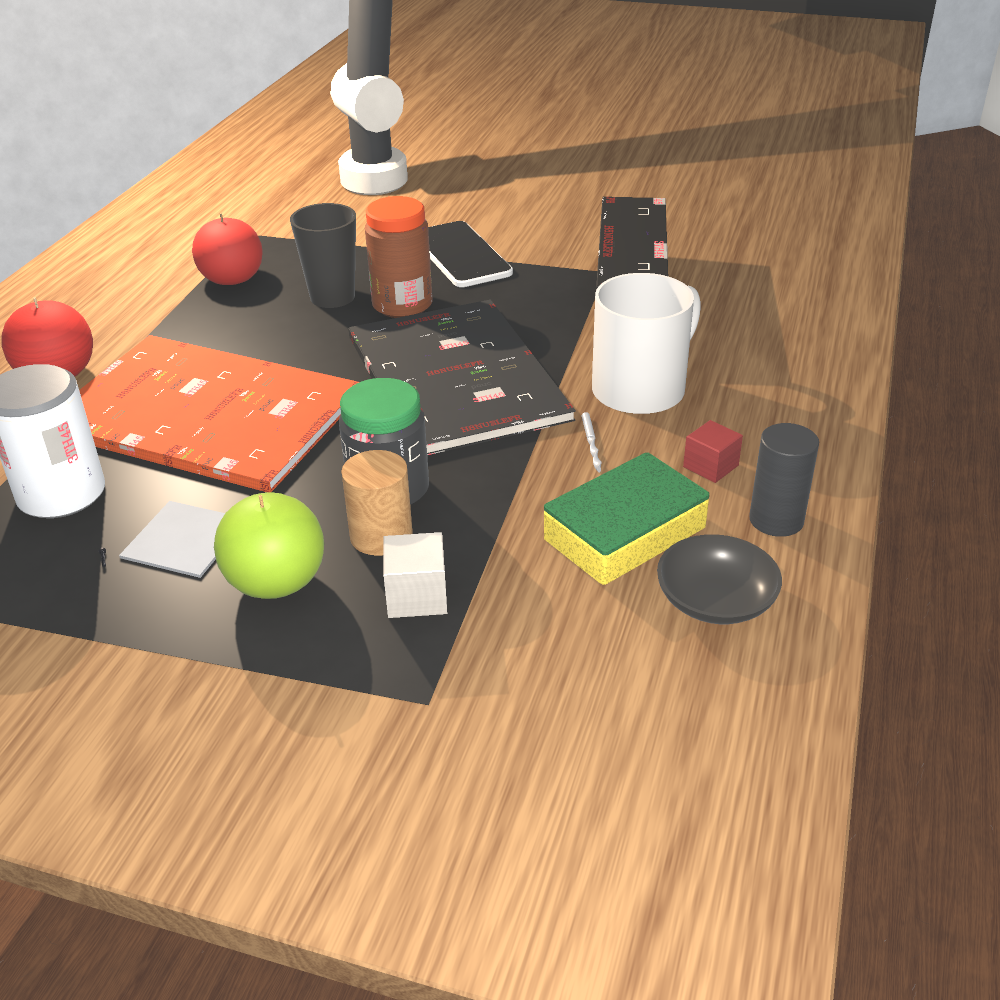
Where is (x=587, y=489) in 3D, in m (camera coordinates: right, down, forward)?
(0.070, -0.008, 0.927)

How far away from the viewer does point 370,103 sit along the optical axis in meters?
1.40

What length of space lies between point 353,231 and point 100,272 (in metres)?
0.33

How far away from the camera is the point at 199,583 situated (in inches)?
35.46

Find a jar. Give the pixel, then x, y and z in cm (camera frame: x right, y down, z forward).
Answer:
[398,256], at (-10.3, -24.7, 117.1)

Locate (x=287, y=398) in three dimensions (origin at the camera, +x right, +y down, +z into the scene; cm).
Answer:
(-19.9, -9.5, 108.4)

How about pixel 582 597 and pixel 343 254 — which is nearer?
pixel 582 597

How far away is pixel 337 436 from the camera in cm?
105.4

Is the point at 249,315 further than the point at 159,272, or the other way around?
the point at 159,272

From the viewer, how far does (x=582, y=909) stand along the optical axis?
67.4 cm

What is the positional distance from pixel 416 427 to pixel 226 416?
22.7 cm

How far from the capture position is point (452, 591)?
88.9cm

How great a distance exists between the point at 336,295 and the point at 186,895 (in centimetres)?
71.0

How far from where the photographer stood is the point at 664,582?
0.87m

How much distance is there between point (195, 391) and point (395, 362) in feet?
0.63

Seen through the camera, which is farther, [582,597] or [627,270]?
[627,270]

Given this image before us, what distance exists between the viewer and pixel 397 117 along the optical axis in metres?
1.43

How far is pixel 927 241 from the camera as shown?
333.4cm
